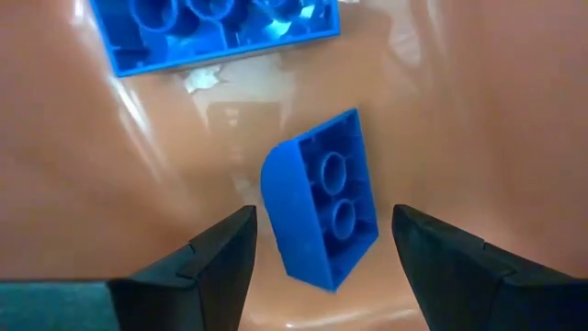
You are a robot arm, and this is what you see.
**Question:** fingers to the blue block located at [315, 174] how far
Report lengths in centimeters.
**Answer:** 2.7 cm

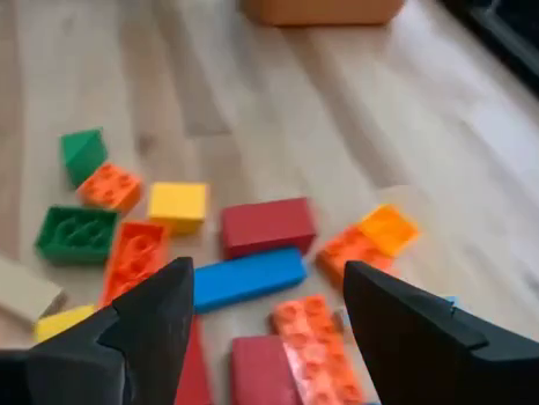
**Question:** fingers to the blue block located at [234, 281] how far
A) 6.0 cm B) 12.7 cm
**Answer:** B

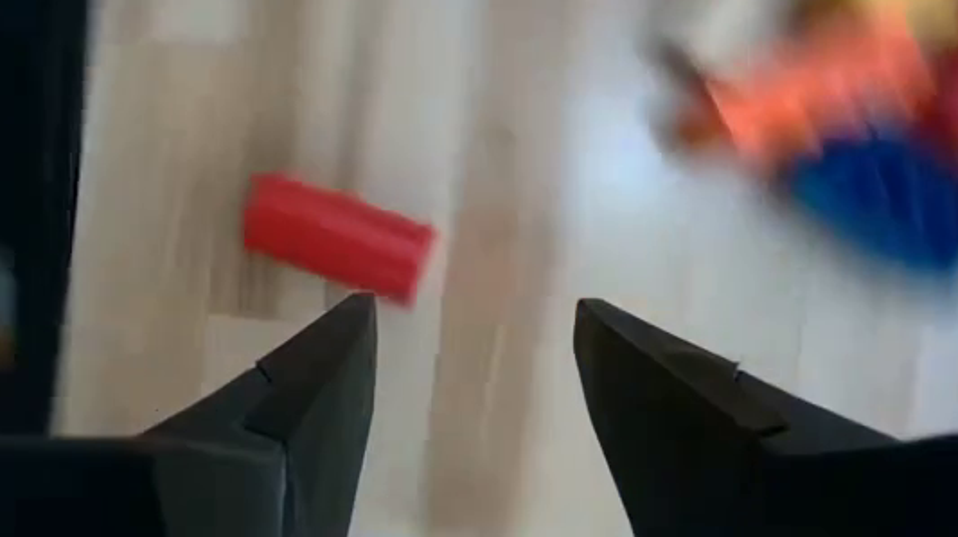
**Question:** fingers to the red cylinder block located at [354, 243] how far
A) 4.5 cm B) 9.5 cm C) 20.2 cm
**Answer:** B

